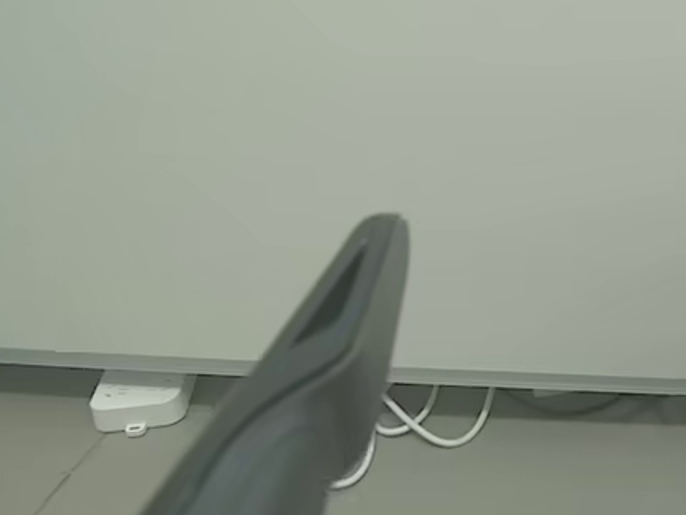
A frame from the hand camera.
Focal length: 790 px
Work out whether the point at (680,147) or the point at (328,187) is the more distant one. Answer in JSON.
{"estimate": "point at (328,187)"}

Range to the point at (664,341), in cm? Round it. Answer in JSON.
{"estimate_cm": 72}

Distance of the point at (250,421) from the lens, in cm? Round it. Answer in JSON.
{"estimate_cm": 8}

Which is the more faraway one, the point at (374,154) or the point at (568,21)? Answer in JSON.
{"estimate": "point at (374,154)"}

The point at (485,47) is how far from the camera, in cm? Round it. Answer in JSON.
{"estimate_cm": 62}

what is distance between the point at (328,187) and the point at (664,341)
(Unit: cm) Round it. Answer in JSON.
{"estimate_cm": 35}

